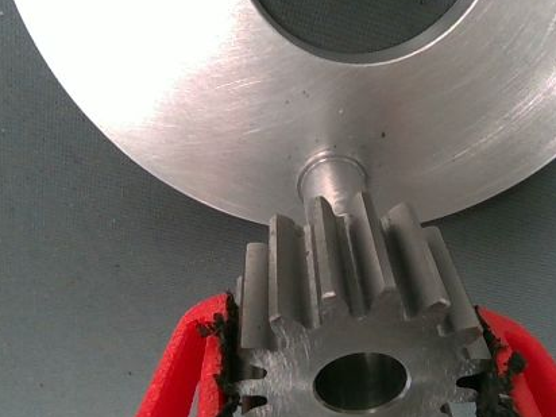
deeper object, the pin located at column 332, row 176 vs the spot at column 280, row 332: pin located at column 332, row 176
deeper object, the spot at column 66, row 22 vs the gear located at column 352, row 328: spot at column 66, row 22
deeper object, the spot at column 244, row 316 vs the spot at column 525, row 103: spot at column 525, row 103
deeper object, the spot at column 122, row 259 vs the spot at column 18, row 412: spot at column 18, row 412
